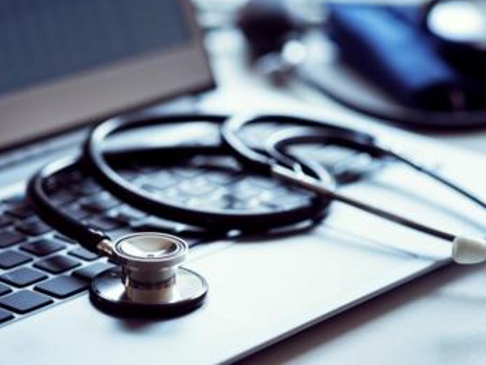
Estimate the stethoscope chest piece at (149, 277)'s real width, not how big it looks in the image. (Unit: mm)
42 millimetres
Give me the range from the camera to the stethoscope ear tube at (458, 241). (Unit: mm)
659 millimetres
